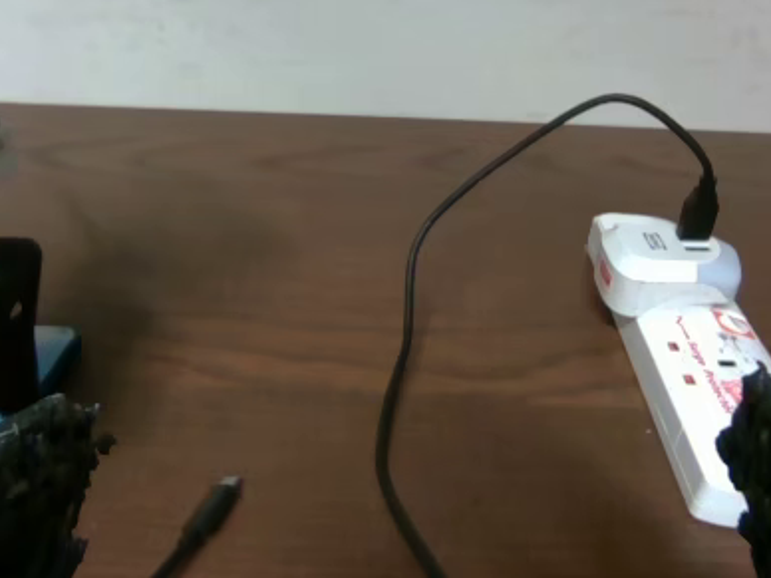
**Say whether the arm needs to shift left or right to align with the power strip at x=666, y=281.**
Right, I think.

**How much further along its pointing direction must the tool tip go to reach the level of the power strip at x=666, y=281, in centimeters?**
Looks like 21.3 cm.

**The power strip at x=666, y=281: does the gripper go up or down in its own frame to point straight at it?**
The gripper should go down.

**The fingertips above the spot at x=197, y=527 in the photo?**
Yes.

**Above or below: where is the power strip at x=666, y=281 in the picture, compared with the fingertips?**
The power strip at x=666, y=281 appears above the fingertips in the picture.

